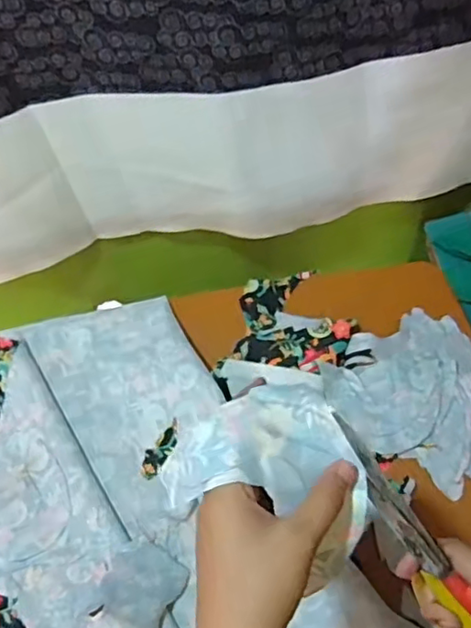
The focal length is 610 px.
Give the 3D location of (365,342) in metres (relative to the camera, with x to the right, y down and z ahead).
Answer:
(0.143, 0.034, 0.662)

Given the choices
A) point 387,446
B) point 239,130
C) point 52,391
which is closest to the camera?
point 387,446

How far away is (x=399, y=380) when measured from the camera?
633mm

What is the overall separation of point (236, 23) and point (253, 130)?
14.9cm

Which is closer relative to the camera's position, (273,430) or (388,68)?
(273,430)

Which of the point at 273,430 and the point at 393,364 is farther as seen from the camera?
the point at 393,364

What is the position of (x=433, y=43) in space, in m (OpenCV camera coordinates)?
(0.216, -0.286, 0.682)

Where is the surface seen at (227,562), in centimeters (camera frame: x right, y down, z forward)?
(-0.3, 11.7, 27.5)

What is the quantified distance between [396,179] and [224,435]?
2.031ft

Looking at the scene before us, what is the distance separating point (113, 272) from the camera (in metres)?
1.029

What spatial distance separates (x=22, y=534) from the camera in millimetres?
595

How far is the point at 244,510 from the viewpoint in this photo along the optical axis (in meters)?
0.285

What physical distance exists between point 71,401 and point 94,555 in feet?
0.559

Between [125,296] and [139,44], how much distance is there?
1.532 ft

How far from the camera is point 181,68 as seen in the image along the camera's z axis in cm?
67.0

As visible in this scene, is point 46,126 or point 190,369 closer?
point 190,369

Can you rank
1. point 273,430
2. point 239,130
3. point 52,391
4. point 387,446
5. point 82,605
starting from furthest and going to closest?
point 239,130, point 52,391, point 387,446, point 82,605, point 273,430

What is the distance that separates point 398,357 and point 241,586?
0.432m

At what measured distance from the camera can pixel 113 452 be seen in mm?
631

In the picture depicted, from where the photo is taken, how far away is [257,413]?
1.038 feet

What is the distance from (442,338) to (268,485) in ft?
1.414

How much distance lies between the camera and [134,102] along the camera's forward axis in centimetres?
73.4

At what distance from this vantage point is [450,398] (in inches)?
24.36
